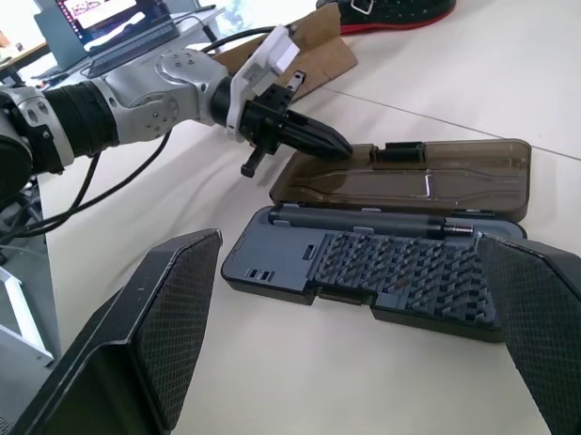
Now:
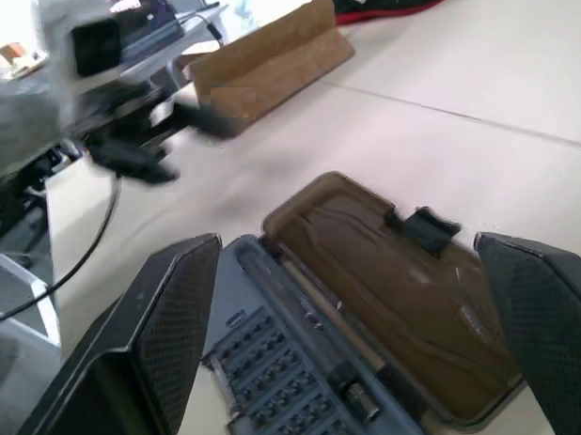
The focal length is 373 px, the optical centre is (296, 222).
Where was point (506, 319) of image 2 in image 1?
on the gripper
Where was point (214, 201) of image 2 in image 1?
[221, 199]
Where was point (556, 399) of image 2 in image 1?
on the gripper
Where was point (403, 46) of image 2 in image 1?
[406, 59]
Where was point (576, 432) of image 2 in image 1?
on the gripper
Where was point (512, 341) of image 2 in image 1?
on the gripper
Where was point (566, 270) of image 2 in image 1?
on the gripper
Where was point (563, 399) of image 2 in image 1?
on the gripper
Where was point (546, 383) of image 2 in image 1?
on the gripper
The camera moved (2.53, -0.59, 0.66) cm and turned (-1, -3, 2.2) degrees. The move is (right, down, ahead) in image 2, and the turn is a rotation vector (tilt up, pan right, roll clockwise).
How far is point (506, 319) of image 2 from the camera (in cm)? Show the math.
Same point in image 1: it moves with the camera, so can't triangulate
Depth ≈ 8.6 cm
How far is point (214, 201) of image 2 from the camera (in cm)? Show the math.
Same point in image 1: (221, 199)
Lens distortion: small
With the camera's turn undone = (221, 199) rotated by (1, 3, -2.2) degrees = (240, 195)
Parallax in x = 240 − 214 = 26 px
Pixels from centre = 240 − 296 = -56 px
Depth = (focal length × move right − pixels from centre × move ahead) ÷ parallax = (373 × 2.53 − (-56) × 0.66) ÷ 26 = (943.69 − (-36.96)) ÷ 26 = 980.65 ÷ 26 = 37.7 cm
